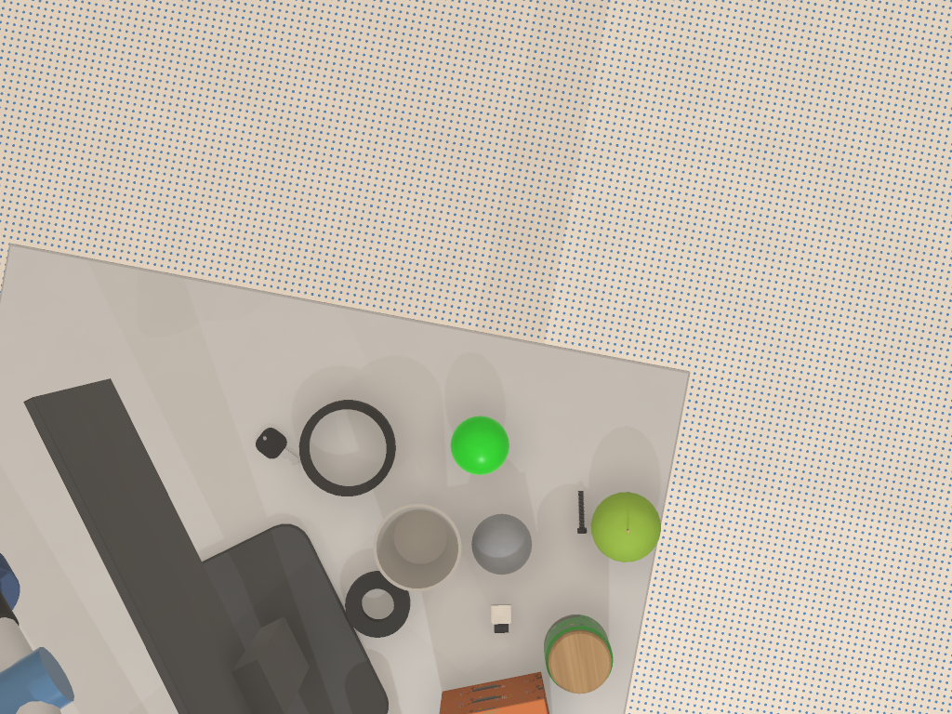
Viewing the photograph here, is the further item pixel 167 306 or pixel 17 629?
pixel 167 306

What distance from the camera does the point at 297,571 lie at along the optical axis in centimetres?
235.9

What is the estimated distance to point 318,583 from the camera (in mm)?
2359

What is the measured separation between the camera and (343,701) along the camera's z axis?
93.01 inches

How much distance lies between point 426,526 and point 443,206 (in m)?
0.91

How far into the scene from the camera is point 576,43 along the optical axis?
3190mm

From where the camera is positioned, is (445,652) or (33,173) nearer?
(445,652)

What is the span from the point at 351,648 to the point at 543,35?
3.633ft

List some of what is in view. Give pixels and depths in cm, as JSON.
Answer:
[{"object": "plug", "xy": [501, 617], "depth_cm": 236.1}]

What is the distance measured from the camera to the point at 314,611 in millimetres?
2360

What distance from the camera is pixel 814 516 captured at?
3206mm

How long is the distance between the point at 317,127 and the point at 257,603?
995 millimetres

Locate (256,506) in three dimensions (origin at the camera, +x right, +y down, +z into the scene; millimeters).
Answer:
(-214, 145, 2368)

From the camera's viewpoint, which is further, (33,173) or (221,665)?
(33,173)

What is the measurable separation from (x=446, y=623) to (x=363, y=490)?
0.511ft

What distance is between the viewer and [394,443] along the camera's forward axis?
2341 millimetres

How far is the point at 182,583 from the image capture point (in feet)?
6.82

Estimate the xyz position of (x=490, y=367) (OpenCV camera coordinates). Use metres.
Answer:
(0.014, 0.010, 2.362)
